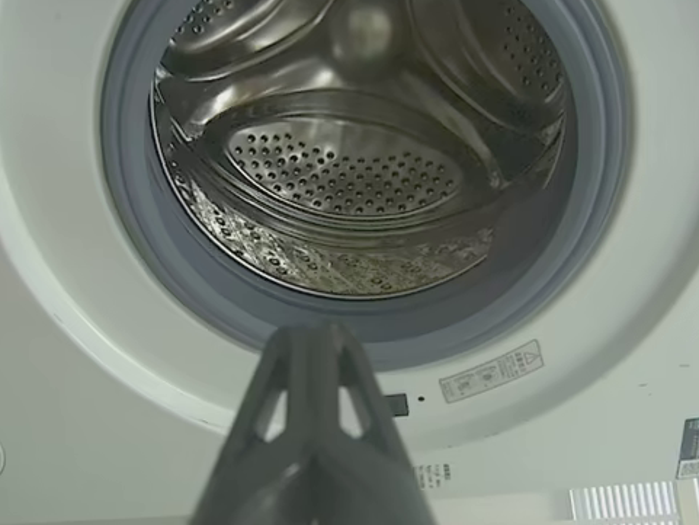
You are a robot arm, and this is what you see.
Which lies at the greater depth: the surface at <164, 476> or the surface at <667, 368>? surface at <164, 476>
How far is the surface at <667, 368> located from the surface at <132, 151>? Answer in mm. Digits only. 414
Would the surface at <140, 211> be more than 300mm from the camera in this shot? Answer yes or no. Yes.
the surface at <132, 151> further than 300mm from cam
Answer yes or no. Yes.
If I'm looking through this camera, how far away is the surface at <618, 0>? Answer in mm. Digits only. 417
